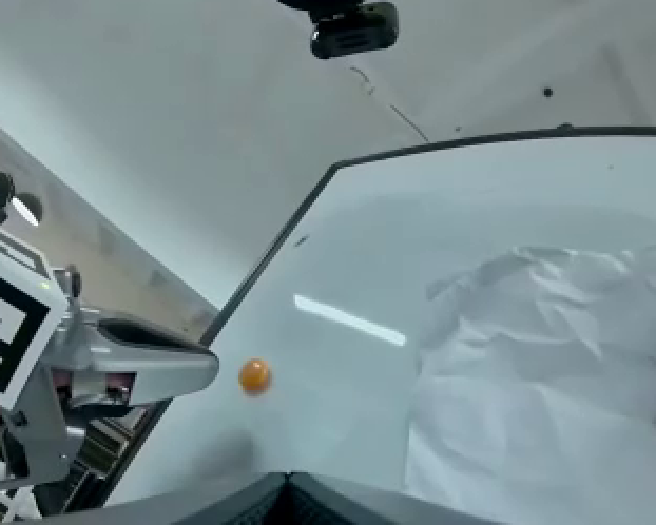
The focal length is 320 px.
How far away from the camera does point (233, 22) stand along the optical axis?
221.0 centimetres

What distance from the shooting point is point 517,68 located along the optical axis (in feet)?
6.011

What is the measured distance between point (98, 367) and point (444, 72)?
2.542 metres

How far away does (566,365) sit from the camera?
16.5 centimetres

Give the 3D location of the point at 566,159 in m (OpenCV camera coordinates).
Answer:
(0.272, -0.125, 0.325)

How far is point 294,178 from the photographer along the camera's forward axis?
3116 mm

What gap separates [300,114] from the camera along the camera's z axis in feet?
8.618

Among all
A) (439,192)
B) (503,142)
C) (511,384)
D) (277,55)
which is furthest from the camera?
(277,55)

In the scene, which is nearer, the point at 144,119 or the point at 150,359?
the point at 150,359

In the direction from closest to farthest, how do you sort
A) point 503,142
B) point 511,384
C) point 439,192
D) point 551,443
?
point 551,443, point 511,384, point 439,192, point 503,142

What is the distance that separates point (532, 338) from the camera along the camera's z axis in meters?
0.184

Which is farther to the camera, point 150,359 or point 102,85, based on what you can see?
point 102,85

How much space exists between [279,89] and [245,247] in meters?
1.504

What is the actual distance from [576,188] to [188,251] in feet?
9.645

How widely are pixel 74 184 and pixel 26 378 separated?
119.10 inches

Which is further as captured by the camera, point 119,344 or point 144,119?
point 144,119

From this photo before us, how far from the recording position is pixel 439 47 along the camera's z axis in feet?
6.441

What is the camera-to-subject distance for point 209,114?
2882mm

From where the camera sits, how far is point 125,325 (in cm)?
19.7

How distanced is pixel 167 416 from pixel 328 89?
2596 mm

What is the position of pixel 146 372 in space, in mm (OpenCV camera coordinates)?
(-111, 65, 167)

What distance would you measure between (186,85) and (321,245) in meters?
3.135

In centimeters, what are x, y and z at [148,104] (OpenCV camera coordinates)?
(-166.3, -158.1, 268.6)
